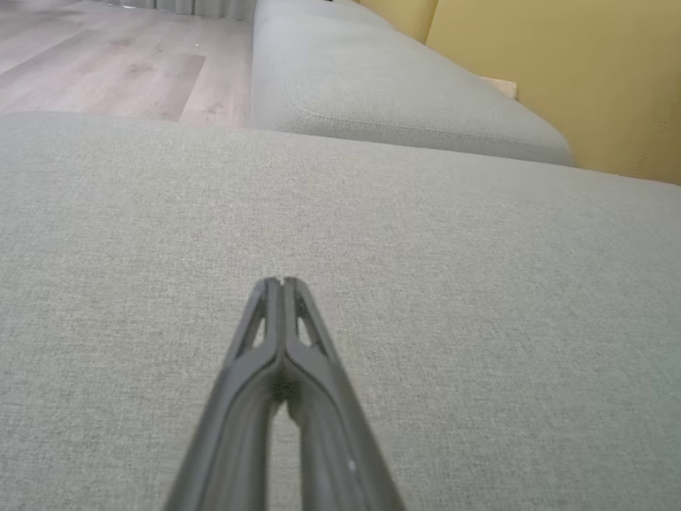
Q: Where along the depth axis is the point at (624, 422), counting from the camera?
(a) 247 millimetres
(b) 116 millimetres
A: (a) 247 millimetres
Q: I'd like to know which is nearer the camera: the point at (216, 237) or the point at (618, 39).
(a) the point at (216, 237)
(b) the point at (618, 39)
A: (a) the point at (216, 237)
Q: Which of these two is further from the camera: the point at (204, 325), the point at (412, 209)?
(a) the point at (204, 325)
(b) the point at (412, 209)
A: (b) the point at (412, 209)
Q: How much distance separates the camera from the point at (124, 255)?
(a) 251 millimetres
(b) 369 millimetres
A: (a) 251 millimetres
